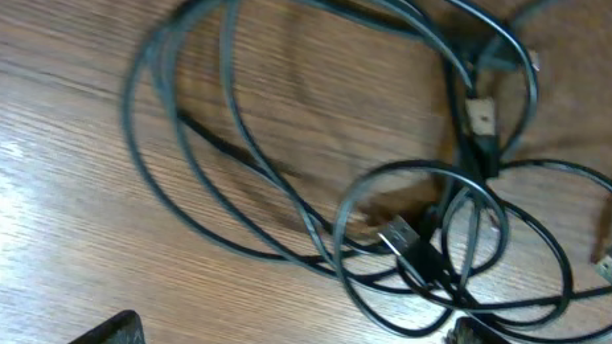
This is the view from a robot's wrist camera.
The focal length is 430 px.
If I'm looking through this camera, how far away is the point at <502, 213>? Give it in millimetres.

182 mm

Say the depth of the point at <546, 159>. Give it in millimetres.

180 mm

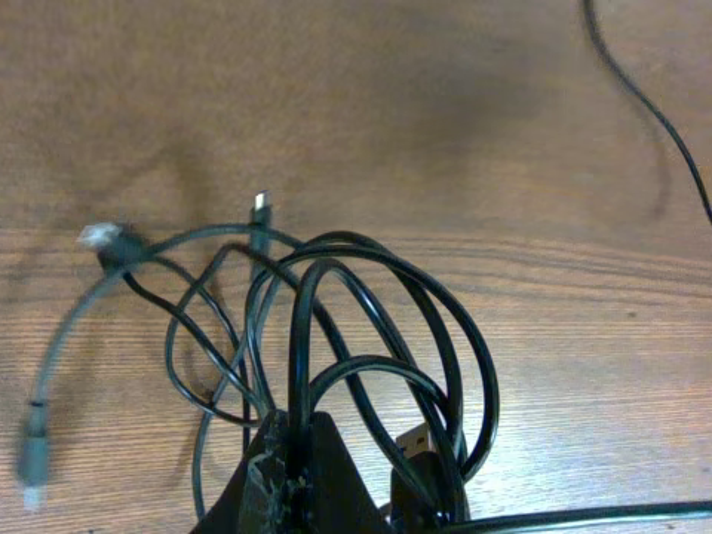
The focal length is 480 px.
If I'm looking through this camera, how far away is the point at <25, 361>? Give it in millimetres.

194 mm

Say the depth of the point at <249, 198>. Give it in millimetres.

238 mm

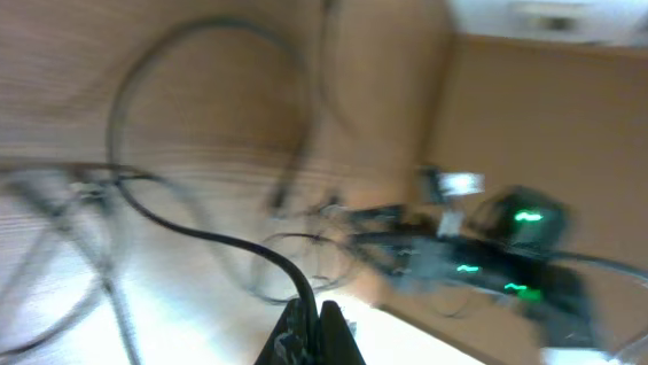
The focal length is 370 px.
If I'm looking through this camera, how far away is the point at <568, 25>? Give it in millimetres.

809 mm

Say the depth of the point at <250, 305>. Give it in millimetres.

456 mm

